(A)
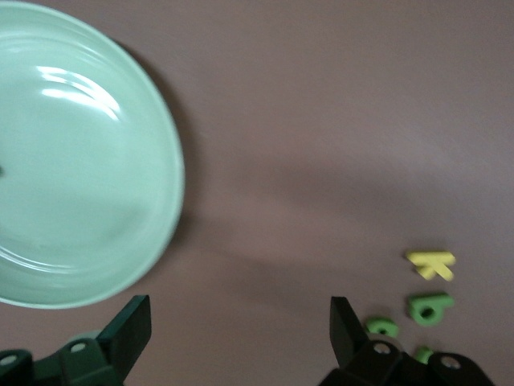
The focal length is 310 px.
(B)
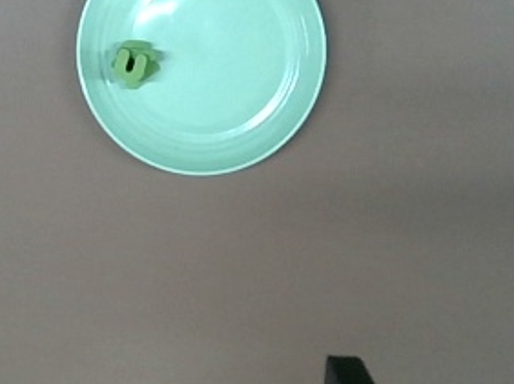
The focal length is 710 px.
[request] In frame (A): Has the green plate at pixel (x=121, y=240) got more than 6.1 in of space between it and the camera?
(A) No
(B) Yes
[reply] B
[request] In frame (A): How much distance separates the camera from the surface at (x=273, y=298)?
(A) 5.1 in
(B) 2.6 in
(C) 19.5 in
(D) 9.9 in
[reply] D
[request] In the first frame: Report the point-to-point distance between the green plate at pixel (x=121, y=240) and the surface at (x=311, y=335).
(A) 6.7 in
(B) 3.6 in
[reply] A
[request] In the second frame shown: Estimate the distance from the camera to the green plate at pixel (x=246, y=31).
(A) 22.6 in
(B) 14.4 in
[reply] A
